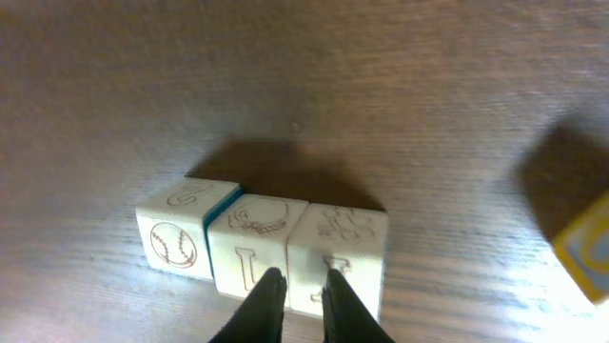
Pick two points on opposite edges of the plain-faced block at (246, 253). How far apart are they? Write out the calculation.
True span ≈ 3.9 cm
Edge pixels: (234, 296), (264, 196)
Span in pixels = √((264 − 234)² + (296 − 196)²) = 104 px
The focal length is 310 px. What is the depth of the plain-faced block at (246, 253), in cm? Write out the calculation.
Depth = focal length × true span ÷ span in pixels = 310 × 3.9 ÷ 104 = 11.6 cm
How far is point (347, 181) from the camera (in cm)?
11.9
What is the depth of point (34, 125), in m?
0.163
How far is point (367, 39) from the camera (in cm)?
10.0
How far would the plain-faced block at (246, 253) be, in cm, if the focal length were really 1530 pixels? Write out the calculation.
Depth = focal length × true span ÷ span in pixels = 1530 × 3.9 ÷ 104 = 57.4 cm
